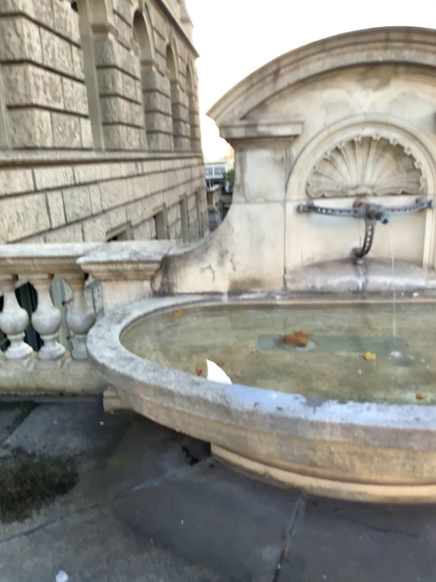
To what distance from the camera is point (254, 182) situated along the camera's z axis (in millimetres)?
2791

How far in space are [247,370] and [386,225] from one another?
47.9 inches

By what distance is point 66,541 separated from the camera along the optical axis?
2105 millimetres

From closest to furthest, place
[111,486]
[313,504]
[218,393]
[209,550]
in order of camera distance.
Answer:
[218,393] < [209,550] < [313,504] < [111,486]

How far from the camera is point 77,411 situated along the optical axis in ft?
10.5

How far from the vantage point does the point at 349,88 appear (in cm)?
260

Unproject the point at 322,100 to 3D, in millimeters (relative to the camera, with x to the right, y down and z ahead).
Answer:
(582, -1018, 2627)

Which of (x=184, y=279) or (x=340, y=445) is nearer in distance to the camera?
(x=340, y=445)

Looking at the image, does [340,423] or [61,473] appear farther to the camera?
[61,473]

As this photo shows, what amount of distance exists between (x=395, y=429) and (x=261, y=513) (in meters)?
0.98

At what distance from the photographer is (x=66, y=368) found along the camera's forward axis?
3424mm

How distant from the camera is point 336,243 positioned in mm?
2938

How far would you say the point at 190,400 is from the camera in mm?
1813

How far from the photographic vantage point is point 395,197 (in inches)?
110

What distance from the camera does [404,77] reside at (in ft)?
8.30

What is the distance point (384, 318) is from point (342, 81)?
4.55 ft

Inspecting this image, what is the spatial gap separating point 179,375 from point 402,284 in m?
1.60

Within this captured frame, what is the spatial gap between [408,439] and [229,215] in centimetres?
167

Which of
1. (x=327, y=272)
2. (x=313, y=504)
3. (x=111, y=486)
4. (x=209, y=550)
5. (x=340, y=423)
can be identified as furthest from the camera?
(x=327, y=272)

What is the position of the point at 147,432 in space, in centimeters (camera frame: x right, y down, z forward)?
(-42, 90, 290)

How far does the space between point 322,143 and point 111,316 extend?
1.55 meters

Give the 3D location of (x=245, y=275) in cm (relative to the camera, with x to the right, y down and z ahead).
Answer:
(17, -6, 295)

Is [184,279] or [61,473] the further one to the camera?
[184,279]
